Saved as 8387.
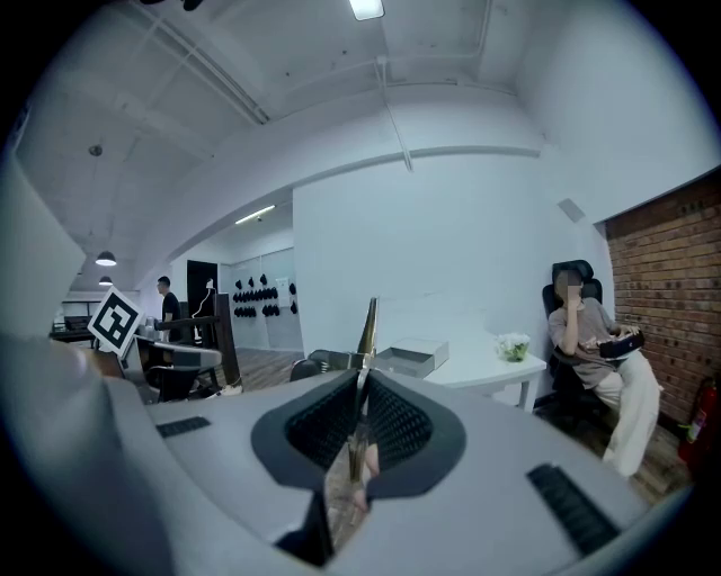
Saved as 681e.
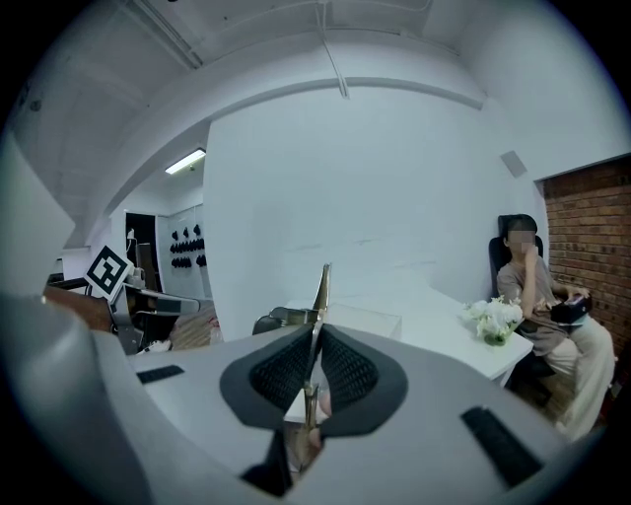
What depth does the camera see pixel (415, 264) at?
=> 0.73 m.
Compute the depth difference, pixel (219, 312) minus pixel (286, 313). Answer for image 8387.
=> -2.25 m.
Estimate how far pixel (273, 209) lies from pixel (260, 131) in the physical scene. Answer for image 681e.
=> 0.57 m.
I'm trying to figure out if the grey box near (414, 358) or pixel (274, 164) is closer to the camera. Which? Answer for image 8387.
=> The grey box near (414, 358).
